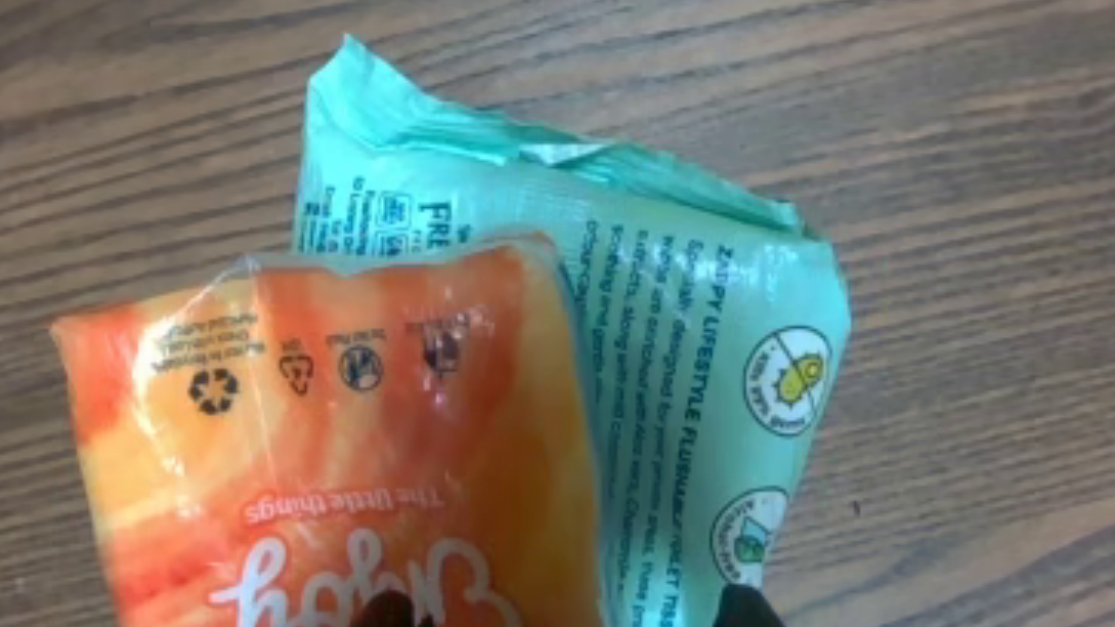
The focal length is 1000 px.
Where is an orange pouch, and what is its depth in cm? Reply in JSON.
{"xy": [330, 404], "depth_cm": 9.8}
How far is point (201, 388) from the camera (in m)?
0.100
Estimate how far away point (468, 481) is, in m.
0.097
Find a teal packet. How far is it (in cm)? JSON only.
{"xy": [711, 305], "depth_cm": 11.3}
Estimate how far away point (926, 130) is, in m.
0.225
